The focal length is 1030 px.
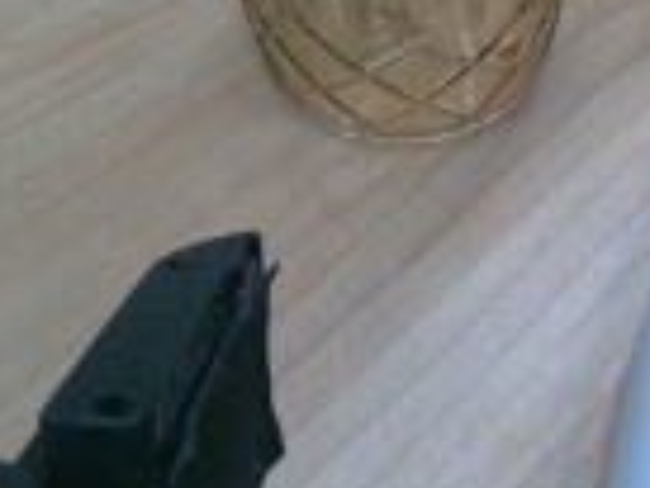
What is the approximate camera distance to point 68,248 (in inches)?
9.05

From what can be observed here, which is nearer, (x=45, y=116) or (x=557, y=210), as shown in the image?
(x=557, y=210)

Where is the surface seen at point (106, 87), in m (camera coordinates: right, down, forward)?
(-0.050, -0.037, 0.248)

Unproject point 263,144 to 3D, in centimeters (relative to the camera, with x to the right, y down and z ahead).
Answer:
(-1.3, -2.3, 23.7)

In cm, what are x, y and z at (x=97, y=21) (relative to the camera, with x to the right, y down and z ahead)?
(-5.5, -5.4, 25.8)

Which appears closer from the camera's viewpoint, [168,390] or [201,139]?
[168,390]

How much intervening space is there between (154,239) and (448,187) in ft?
0.214

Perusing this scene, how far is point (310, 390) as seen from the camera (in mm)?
210

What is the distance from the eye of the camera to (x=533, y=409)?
0.203 metres

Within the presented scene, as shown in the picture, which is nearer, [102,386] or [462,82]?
[102,386]

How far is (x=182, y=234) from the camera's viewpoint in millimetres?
229

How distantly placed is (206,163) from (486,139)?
0.063 metres

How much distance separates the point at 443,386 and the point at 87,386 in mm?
137

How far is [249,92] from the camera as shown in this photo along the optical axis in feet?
0.801

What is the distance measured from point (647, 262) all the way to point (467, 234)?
0.039 metres

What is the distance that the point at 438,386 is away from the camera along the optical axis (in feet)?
0.678

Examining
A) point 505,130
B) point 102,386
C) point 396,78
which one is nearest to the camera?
point 102,386

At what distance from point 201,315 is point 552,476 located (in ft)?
0.419

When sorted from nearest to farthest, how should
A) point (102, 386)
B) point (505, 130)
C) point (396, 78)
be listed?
point (102, 386)
point (396, 78)
point (505, 130)

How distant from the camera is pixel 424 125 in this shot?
225 mm

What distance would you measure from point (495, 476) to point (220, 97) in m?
0.108

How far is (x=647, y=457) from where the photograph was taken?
18.0 cm

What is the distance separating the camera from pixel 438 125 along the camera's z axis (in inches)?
8.89
